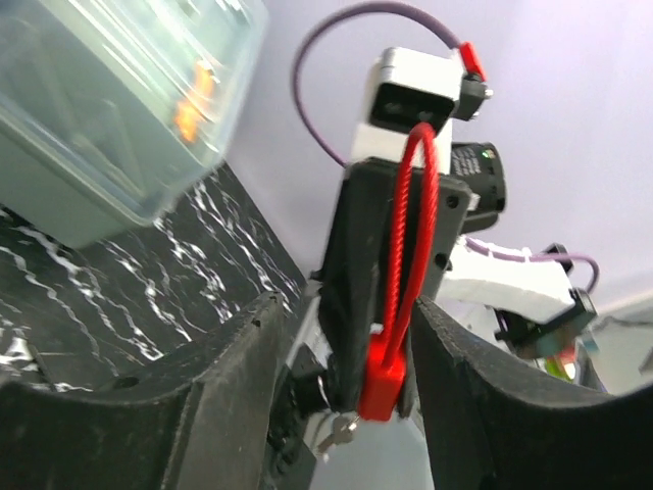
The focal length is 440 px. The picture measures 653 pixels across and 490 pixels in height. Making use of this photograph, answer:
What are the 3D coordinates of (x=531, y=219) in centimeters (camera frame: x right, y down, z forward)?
(37.1, -4.5, 77.7)

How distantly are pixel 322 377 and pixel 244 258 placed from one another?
0.230m

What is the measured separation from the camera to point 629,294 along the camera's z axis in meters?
0.811

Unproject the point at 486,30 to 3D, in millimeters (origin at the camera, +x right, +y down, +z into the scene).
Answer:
(245, -329, 662)

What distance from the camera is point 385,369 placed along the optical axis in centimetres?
20.4

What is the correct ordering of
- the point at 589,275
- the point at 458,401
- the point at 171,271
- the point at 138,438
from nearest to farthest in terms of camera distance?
the point at 138,438, the point at 458,401, the point at 171,271, the point at 589,275

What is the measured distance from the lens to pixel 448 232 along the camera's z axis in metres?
0.234

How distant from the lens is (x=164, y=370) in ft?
0.273

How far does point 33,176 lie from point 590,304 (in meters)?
0.550

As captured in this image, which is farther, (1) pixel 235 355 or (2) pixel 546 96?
(2) pixel 546 96

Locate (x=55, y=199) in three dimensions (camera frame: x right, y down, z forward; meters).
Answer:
(-0.242, -0.041, 0.407)

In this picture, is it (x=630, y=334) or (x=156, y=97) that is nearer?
(x=156, y=97)

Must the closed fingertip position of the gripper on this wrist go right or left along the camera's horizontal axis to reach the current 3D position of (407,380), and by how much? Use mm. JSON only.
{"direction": "right", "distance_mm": 33}

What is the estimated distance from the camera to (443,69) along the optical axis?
21.6 centimetres

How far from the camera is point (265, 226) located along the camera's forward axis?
0.838 metres

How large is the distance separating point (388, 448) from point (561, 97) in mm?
730

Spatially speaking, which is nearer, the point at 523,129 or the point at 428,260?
the point at 428,260

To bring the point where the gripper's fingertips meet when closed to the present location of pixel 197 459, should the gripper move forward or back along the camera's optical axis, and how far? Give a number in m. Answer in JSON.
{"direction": "back", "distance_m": 0.081}

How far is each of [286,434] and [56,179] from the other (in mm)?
445

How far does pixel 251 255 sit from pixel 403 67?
575 millimetres

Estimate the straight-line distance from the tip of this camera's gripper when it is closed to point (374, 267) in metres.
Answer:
0.082

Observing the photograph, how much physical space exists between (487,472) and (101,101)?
379 mm

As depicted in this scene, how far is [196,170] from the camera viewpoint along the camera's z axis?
40.1cm

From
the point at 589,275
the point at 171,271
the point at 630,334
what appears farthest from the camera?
the point at 589,275

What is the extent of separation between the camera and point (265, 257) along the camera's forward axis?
792mm

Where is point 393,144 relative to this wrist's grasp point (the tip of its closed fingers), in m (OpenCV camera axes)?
(0.032, -0.076, 0.100)

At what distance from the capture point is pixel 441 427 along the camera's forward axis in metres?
0.095
